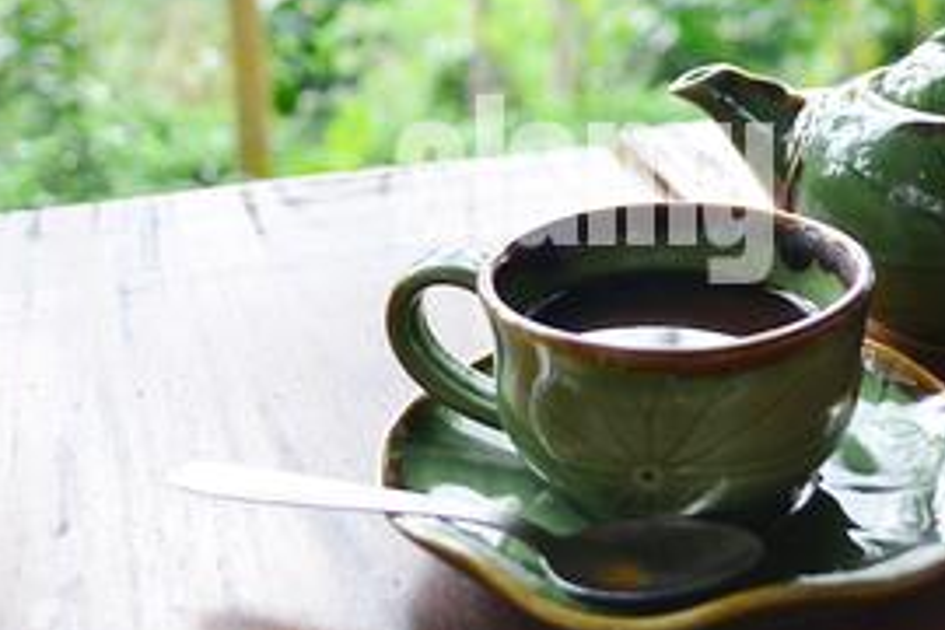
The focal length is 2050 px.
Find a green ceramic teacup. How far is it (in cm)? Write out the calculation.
Position in the image: (652, 390)
Opposite edges: (393, 348), (859, 362)
Span in the image = √((859 - 393)² + (362 - 348)²) = 466 px
Physical span ≈ 11.8 cm
Distance = focal length · physical span / span in the image = 2050 · 11.8 / 466 = 51.9 cm
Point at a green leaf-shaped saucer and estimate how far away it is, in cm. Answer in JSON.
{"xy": [810, 547], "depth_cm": 52.9}
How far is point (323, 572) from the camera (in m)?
0.54
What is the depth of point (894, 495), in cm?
55.2
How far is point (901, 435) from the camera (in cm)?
58.0
